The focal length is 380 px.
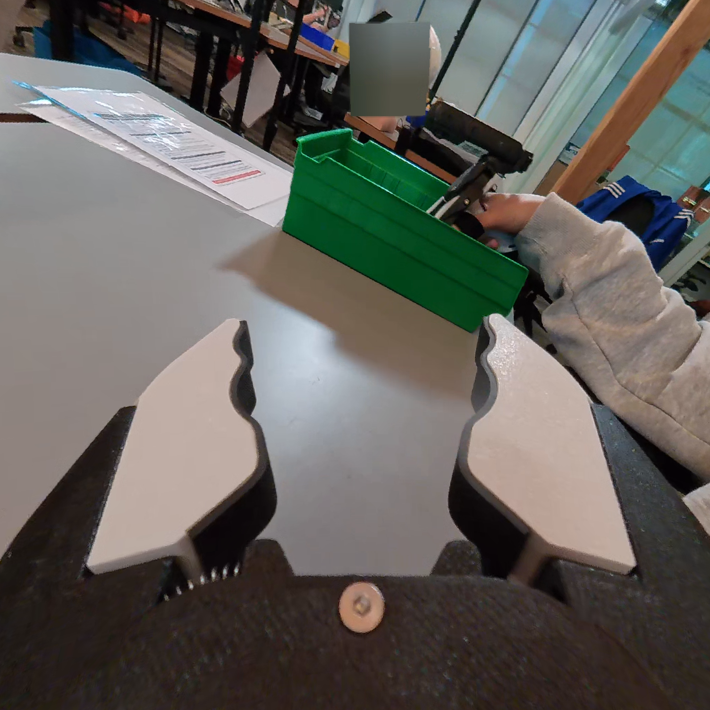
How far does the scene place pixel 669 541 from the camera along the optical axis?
6.0 centimetres

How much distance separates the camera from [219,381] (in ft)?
0.318

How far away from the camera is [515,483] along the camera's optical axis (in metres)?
0.070

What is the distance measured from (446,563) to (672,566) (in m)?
0.034

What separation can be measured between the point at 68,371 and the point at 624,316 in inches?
19.60

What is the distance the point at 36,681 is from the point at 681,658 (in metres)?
0.081

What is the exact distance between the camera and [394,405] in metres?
0.312

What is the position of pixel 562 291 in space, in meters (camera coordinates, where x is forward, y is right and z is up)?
(0.443, 0.248, 0.075)

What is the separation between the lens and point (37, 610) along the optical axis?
55 mm

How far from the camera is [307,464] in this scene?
23.9cm

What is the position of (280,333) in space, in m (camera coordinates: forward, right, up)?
(0.319, -0.062, 0.018)

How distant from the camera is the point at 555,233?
1.389 feet

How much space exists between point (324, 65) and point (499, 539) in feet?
14.486

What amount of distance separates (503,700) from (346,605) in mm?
21

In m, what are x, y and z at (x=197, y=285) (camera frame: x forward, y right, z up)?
(0.319, -0.130, 0.058)

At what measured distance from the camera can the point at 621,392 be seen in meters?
0.398

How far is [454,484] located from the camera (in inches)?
3.02

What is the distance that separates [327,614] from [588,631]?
33mm
